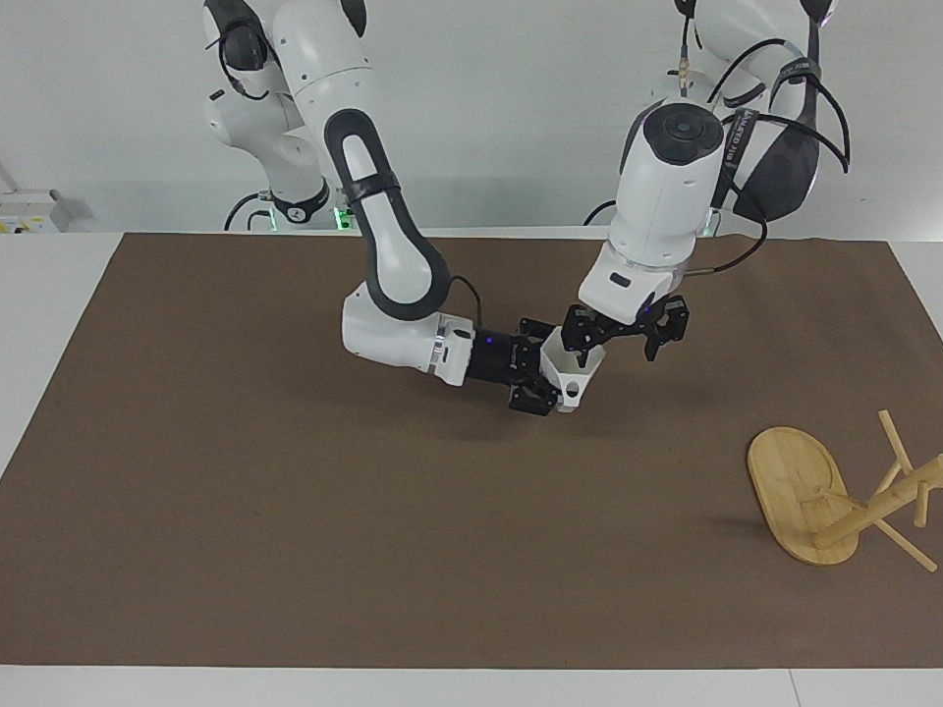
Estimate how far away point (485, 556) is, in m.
0.86
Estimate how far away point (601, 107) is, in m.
1.69
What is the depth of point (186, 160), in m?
1.79
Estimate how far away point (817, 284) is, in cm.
118.5
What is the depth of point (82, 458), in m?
0.94
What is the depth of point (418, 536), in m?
0.88
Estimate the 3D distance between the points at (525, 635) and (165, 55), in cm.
161.3
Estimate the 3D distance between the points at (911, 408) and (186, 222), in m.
2.02
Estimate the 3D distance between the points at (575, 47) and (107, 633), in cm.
156.5
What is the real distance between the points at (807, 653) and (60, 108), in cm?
207.8
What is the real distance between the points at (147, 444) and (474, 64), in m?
1.22
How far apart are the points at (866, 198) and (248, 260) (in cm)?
195.0
